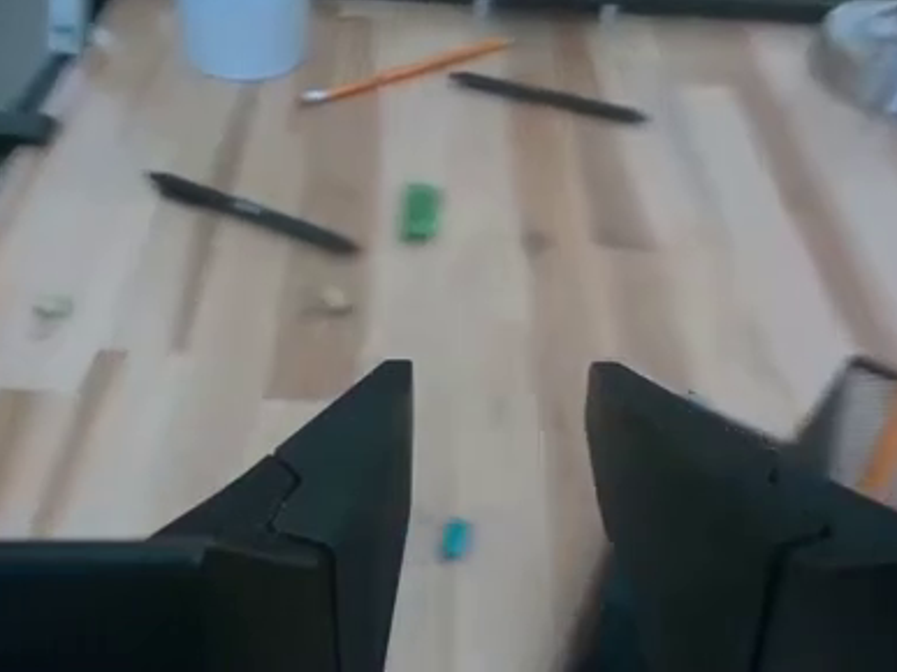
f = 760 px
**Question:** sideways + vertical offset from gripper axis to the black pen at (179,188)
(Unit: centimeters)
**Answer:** 16.3 left / 6.4 down

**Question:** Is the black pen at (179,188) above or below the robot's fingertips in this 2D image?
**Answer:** above

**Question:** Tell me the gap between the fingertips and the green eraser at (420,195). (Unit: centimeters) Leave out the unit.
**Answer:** 36.1

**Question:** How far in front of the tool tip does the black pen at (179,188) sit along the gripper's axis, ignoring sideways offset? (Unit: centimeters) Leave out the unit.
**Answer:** 34.4

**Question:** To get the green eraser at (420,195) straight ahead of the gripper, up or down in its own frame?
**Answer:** down

